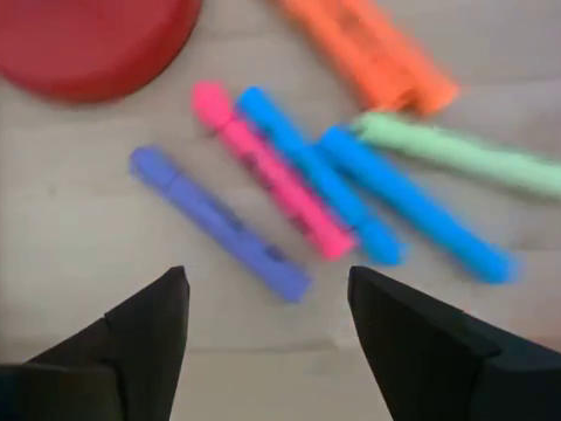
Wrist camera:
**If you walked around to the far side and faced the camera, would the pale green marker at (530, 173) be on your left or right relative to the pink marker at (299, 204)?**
left

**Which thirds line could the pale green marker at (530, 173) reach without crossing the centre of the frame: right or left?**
right

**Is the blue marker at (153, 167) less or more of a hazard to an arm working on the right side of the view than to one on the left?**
less

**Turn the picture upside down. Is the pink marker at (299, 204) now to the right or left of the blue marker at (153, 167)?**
left

